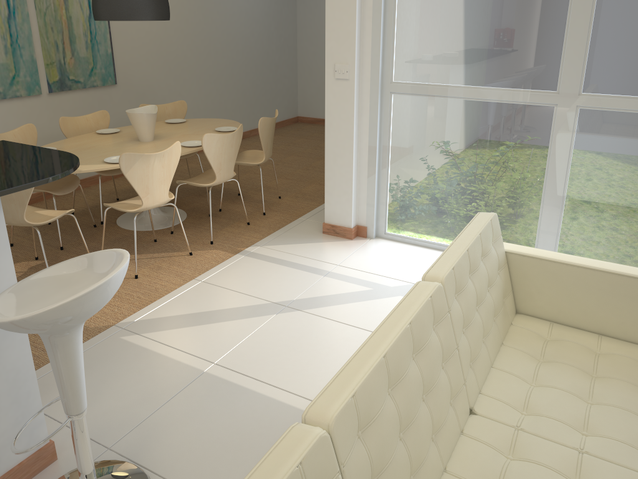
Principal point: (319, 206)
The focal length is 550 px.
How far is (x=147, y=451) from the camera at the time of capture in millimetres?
2348

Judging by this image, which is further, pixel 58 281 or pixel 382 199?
pixel 382 199

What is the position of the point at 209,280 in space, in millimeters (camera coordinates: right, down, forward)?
(-766, 516, 3844)

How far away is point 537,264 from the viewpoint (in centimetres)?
245

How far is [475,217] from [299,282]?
66.9 inches

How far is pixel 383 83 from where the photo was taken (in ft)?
13.7

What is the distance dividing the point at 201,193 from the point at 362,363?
4546 mm

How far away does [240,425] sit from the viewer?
98.5 inches

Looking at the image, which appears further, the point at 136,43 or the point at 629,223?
the point at 136,43

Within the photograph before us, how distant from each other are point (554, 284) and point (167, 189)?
2.68 m

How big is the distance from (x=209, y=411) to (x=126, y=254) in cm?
111

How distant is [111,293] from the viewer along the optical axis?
67.5 inches

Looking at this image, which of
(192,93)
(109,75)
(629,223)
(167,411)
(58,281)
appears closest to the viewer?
(58,281)

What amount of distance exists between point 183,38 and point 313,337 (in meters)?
4.88

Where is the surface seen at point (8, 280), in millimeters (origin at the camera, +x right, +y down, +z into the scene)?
(-1126, 268, 2000)

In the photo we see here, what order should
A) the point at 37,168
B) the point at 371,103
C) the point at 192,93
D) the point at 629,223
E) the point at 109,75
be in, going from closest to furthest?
the point at 37,168 < the point at 629,223 < the point at 371,103 < the point at 109,75 < the point at 192,93

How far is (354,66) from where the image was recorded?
13.4ft

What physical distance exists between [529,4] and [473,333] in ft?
8.04

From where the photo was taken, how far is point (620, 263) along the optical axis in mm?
3713

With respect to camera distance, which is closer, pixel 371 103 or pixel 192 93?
pixel 371 103

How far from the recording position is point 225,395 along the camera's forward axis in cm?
269

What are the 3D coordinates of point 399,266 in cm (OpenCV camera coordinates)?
(59, 44, 407)

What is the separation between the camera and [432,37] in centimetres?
391
